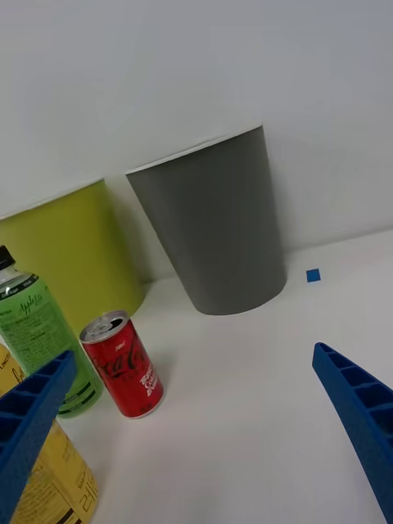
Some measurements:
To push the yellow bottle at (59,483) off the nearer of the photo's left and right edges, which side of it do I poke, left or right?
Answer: right
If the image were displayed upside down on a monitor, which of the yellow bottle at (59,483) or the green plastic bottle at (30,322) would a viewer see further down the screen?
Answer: the green plastic bottle
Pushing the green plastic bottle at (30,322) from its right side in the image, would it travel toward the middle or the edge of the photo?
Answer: the edge
